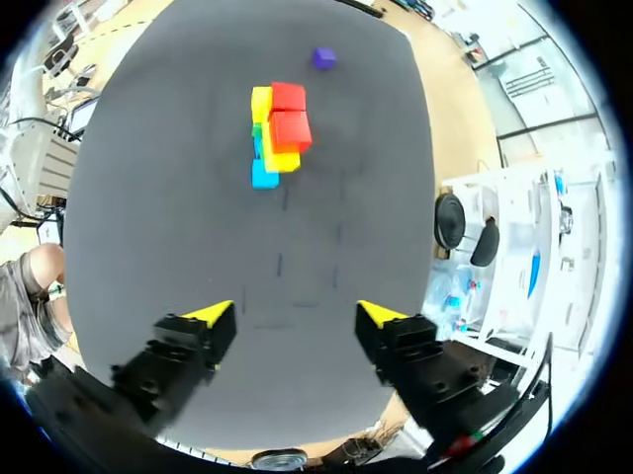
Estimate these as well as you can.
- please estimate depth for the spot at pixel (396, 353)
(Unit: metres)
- Looks like 0.064 metres.
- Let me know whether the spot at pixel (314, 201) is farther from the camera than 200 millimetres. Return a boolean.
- True
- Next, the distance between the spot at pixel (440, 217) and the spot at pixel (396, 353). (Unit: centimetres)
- My estimate is 103.0 centimetres.
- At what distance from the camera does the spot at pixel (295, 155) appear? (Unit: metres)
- Its depth is about 0.188 metres.
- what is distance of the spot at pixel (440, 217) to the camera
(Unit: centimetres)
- Roughly 86.9 centimetres from the viewpoint.
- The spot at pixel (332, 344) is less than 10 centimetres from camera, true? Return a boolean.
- False
